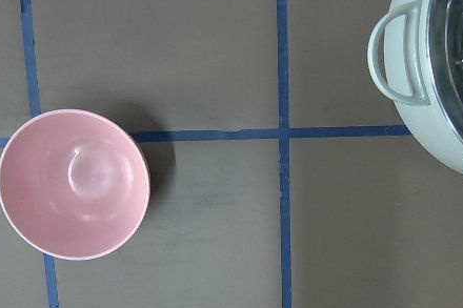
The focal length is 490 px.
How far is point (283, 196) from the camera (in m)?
0.48
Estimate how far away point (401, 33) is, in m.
0.36
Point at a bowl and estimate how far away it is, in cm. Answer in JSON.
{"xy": [74, 178], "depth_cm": 47.4}
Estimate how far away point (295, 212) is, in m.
0.48
